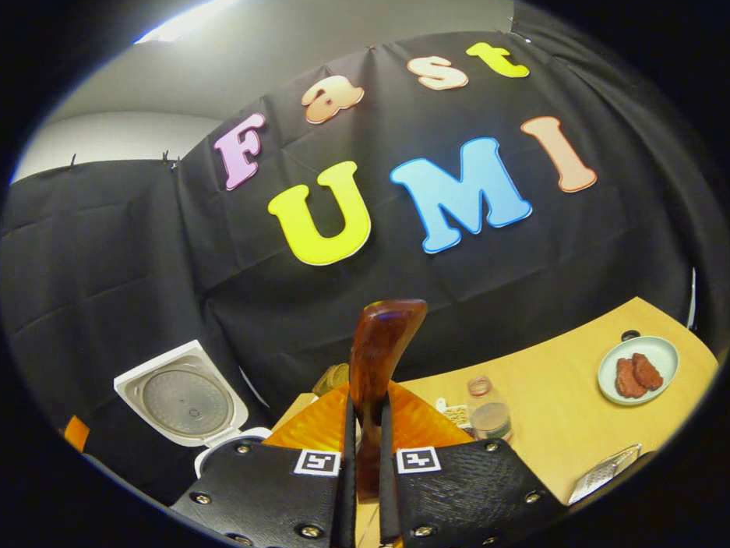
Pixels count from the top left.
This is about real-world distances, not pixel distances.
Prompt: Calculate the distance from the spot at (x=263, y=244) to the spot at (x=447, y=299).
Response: 613 mm

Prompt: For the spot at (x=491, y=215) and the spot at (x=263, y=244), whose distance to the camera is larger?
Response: the spot at (x=263, y=244)

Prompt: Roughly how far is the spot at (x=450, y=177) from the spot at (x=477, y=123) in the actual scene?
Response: 230 mm

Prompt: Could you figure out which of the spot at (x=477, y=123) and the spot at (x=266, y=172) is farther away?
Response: the spot at (x=266, y=172)

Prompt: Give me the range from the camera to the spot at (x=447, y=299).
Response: 656 mm

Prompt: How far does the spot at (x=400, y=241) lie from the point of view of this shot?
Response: 675 mm

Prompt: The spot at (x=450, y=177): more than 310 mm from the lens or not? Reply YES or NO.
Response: YES

